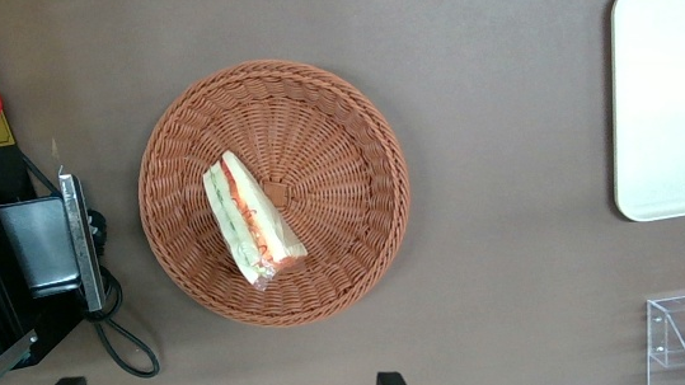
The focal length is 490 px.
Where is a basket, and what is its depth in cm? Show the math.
Position in the image: (331, 122)
Edge pixels: (154, 253), (393, 134)
Size in pixels = √((393 − 154)² + (253 − 134)²) = 267 px
Physical size ≈ 29.3 cm
Distance = focal length × physical size ÷ size in pixels = 490 × 29.3 ÷ 267 = 53.8 cm
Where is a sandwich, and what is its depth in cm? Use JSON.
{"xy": [249, 220], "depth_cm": 49.9}
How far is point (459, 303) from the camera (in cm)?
61.4
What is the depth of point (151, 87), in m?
0.56
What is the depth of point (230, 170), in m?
0.53
